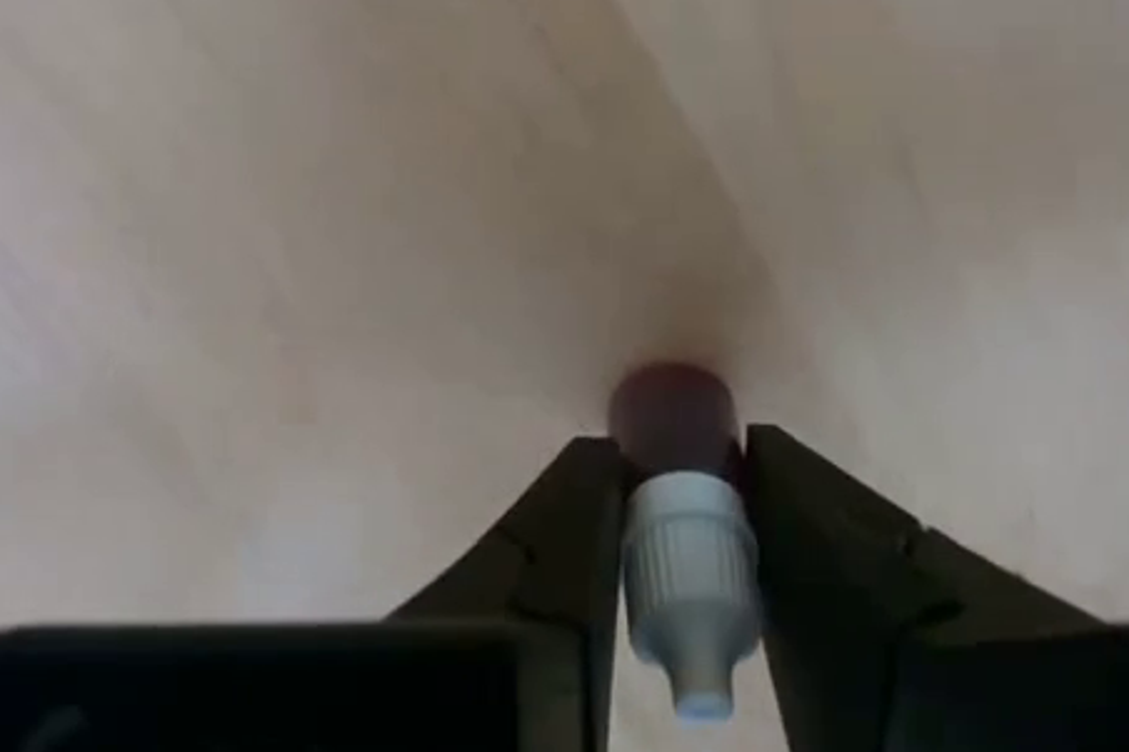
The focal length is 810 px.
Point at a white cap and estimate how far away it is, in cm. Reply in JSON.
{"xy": [688, 530], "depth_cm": 8.2}
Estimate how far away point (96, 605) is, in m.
0.15
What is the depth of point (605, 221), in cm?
10.4
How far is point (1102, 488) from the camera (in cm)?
11.5
